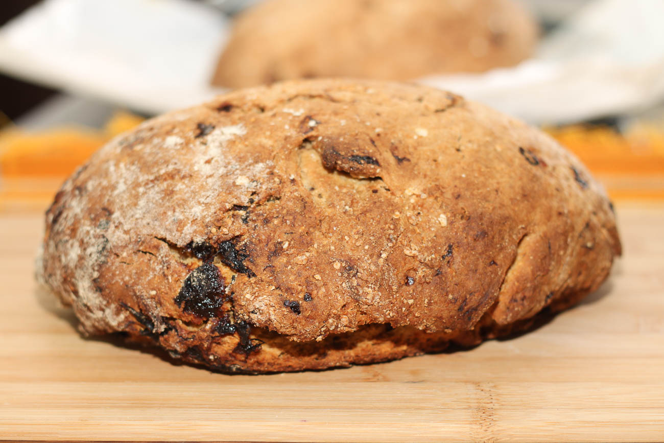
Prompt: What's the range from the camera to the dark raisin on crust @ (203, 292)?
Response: 35 centimetres.

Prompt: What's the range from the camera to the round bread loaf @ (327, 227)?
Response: 35 centimetres.

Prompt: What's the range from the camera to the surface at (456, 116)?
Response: 39 centimetres.

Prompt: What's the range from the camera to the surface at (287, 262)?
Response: 35 centimetres.

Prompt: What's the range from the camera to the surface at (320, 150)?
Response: 37 centimetres.

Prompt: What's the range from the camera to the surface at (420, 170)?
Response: 36 centimetres.

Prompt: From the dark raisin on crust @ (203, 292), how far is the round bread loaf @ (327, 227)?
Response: 5 centimetres.

